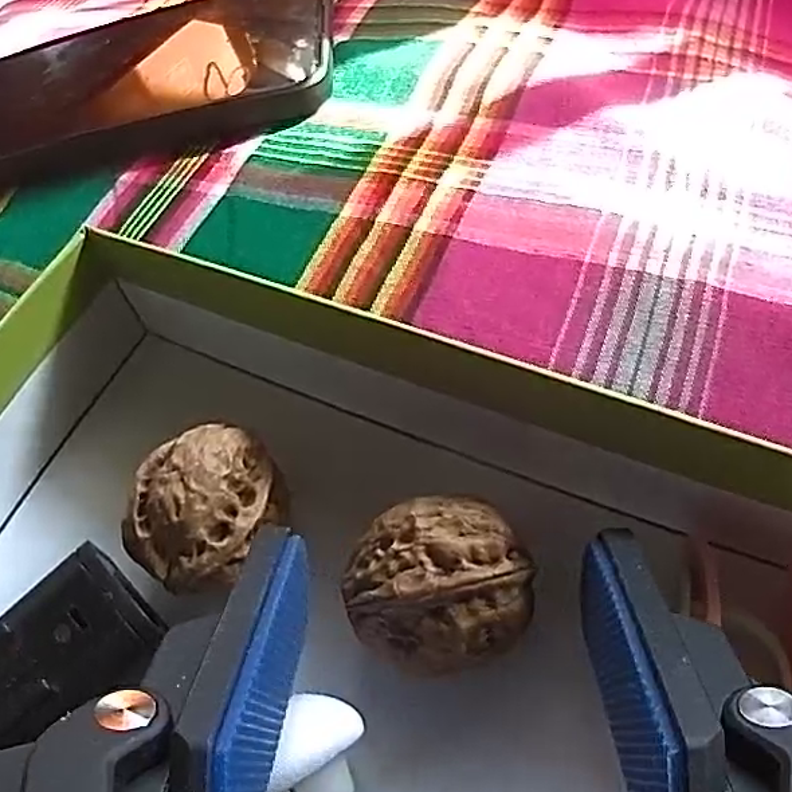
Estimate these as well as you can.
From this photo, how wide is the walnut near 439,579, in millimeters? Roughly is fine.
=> 28 mm.
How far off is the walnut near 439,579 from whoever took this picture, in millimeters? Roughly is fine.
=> 117 mm.
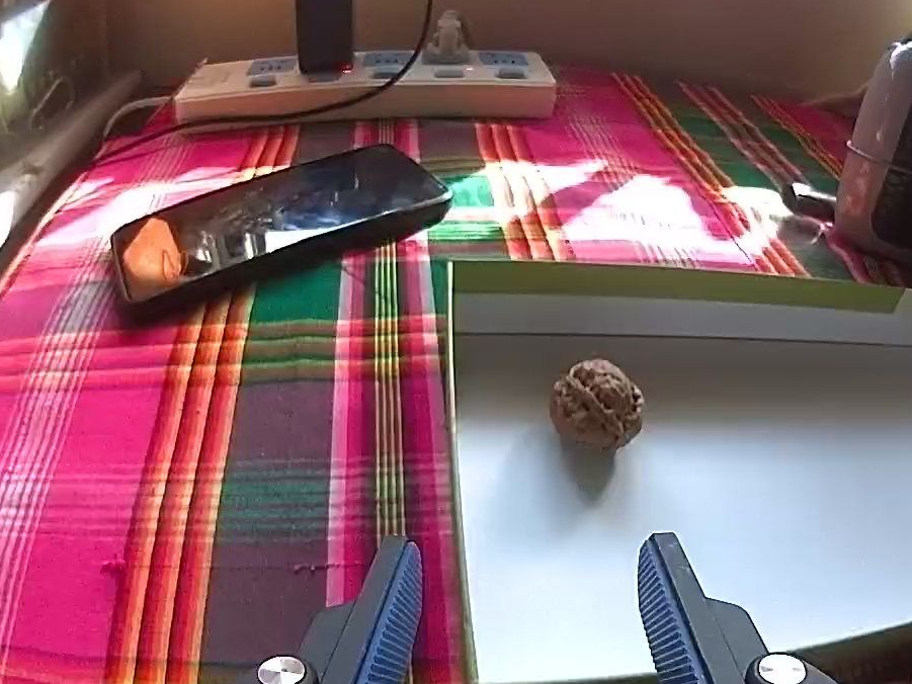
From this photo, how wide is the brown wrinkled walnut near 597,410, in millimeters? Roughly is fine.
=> 29 mm.
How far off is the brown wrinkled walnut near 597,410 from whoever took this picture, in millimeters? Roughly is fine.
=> 190 mm.
